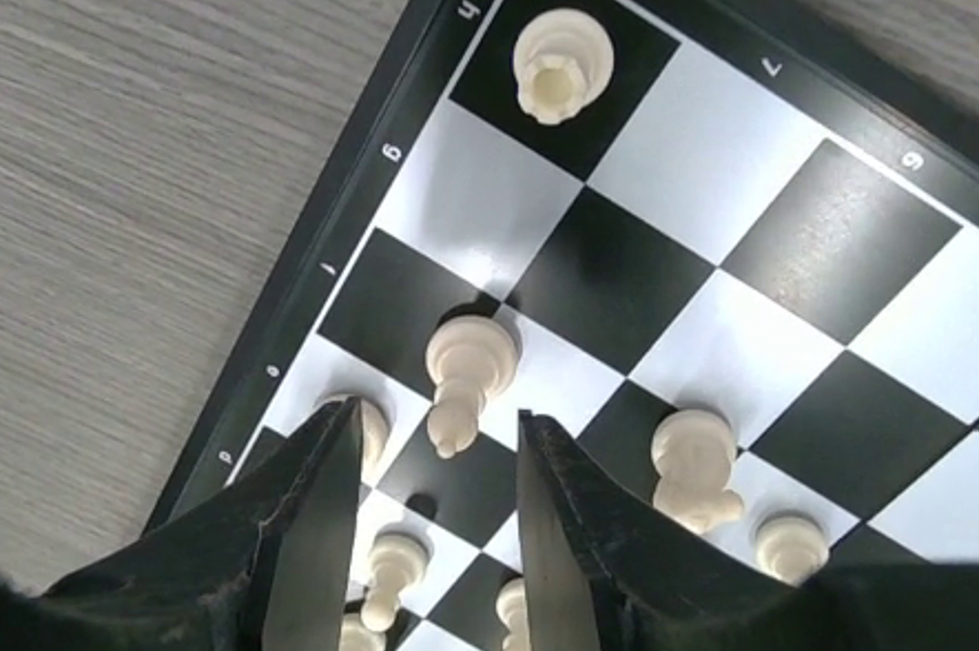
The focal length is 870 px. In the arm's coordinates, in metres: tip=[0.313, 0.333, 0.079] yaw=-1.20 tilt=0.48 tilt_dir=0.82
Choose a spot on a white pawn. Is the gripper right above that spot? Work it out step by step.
White pawn: at (475, 357)
Where the gripper would land: (476, 334)
Gap right in the image ≈ 0.001 m
Gap up in the image ≈ -0.004 m
Image right, in the arm's axes = (cos(yaw), sin(yaw)) = (cos(-1.20), sin(-1.20)) = (0.362, -0.932)
Image up, in the arm's axes = (-sin(yaw), cos(yaw)) = (0.932, 0.362)
Move = gap right · image right + gap up · image up = 0.001 · (0.362, -0.932) + (-0.004) · (0.932, 0.362) = (-0.003, -0.002) m
Goal = tip + move = (0.313, 0.333) + (-0.003, -0.002) = (0.310, 0.331) m
Distance to move = √((-0.003)² + (-0.002)²) = 0.004 m
Lined up (within 0.02 m)? 0.004 < 0.02, so yes
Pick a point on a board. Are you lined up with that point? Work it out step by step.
Board: at (769, 238)
Where the gripper would land: (476, 334)
Gap right in the image ≈ 0.057 m
Gap up in the image ≈ 0.024 m
Image right, in the arm's axes = (cos(yaw), sin(yaw)) = (cos(-1.20), sin(-1.20)) = (0.362, -0.932)
Image up, in the arm's axes = (-sin(yaw), cos(yaw)) = (0.932, 0.362)
Move = gap right · image right + gap up · image up = 0.057 · (0.362, -0.932) + 0.024 · (0.932, 0.362) = (0.043, -0.044) m
Goal = tip + move = (0.313, 0.333) + (0.043, -0.044) = (0.356, 0.289) m
Distance to move = √(0.043² + (-0.044)²) = 0.062 m
Lined up (within 0.02 m)? 0.062 ≥ 0.02, so no
